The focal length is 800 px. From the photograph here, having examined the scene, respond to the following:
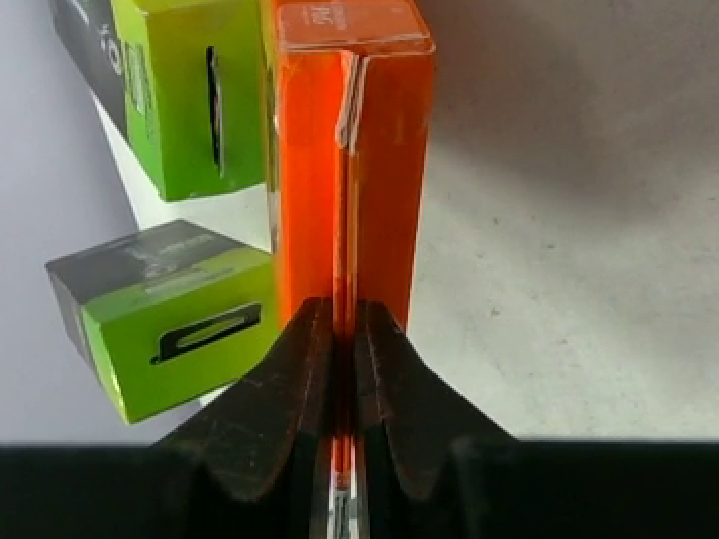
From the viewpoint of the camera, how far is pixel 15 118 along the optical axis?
717 millimetres

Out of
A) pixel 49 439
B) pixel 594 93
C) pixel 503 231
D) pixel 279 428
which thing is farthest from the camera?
pixel 49 439

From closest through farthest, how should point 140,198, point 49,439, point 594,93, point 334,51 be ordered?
point 334,51 < point 594,93 < point 140,198 < point 49,439

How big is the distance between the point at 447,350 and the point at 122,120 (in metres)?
0.20

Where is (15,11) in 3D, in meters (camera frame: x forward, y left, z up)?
(0.727, 0.326, 0.244)

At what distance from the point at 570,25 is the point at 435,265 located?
112mm

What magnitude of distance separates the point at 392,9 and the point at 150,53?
0.20 metres

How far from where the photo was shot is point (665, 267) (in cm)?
18.9

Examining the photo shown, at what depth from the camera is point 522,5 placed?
199mm

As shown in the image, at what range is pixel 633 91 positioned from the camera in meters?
0.18

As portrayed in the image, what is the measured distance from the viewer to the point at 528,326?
24.5cm

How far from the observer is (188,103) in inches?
13.02

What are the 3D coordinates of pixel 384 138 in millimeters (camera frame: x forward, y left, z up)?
(121, -4, 20)

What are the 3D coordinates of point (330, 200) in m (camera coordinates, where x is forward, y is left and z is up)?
(0.131, 0.005, 0.011)

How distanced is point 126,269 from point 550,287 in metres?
0.30

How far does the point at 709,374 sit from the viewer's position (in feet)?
0.62

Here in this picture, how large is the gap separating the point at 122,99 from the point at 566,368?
0.819 ft

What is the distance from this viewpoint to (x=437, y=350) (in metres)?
0.30

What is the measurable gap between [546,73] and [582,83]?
13mm

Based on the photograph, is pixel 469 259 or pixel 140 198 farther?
pixel 140 198

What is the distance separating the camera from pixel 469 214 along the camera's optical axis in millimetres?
253

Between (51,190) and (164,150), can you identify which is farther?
(51,190)

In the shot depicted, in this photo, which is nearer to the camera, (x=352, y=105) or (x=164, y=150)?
(x=352, y=105)
